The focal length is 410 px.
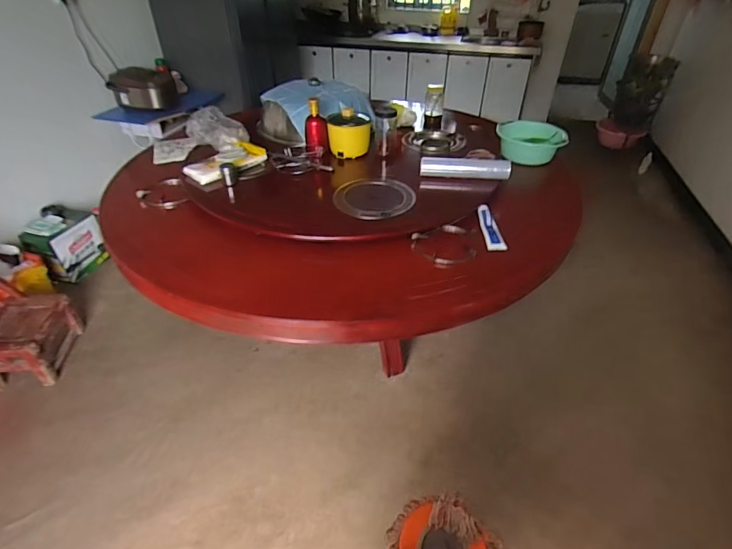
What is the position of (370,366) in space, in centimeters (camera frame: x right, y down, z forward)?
(2.0, 38.3, 169.7)

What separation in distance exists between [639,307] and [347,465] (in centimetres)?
144.3

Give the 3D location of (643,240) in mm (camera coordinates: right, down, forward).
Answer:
(1675, -204, 2460)

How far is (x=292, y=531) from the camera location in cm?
126.0

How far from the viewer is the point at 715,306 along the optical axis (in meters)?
1.851

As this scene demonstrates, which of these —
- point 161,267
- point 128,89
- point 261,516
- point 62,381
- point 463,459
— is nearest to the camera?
point 161,267

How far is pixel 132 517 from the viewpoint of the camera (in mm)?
1294

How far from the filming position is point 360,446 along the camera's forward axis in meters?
1.459

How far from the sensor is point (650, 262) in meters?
2.289

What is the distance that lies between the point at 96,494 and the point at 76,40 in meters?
1.923

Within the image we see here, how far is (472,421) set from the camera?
1549 mm

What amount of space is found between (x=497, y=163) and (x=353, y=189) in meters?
0.491

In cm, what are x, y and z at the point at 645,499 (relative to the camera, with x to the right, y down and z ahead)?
(88.9, 71.6, 129.7)

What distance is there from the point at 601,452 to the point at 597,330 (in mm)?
519

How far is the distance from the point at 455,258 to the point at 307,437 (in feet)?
2.816

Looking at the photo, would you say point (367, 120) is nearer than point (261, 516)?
No

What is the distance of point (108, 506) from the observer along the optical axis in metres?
1.314

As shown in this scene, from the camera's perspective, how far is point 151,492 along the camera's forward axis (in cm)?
134.9

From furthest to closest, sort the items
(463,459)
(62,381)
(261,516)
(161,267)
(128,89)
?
(128,89) > (62,381) > (463,459) > (261,516) > (161,267)

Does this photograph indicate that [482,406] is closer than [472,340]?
Yes

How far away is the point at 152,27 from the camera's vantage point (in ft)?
7.229

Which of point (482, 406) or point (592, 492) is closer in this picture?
point (592, 492)

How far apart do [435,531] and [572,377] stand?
3.602 ft
